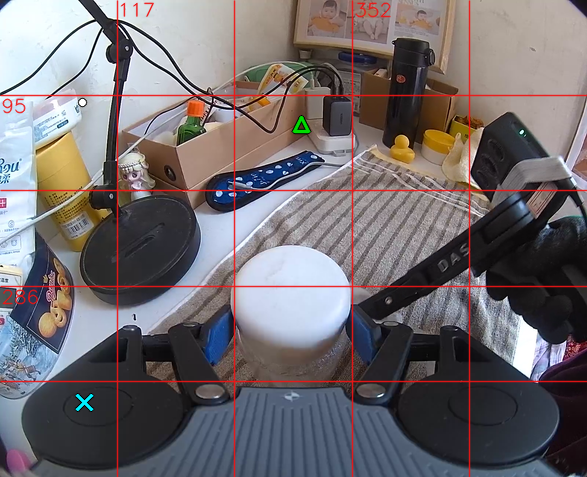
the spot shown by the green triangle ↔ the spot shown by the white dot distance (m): 0.385
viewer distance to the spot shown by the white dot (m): 0.285
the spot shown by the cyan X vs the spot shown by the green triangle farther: spot shown by the green triangle
